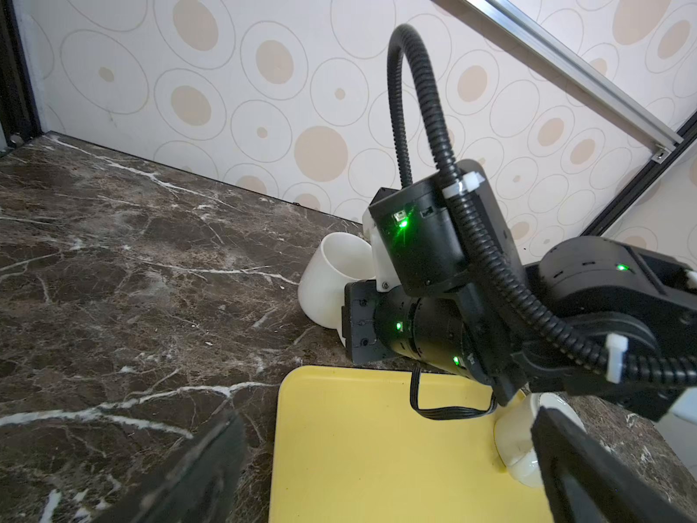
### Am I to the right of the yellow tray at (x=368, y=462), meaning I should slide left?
Yes

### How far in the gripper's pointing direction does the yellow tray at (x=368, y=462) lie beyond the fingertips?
Approximately 13 centimeters

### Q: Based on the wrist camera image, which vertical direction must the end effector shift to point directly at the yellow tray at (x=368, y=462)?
Down

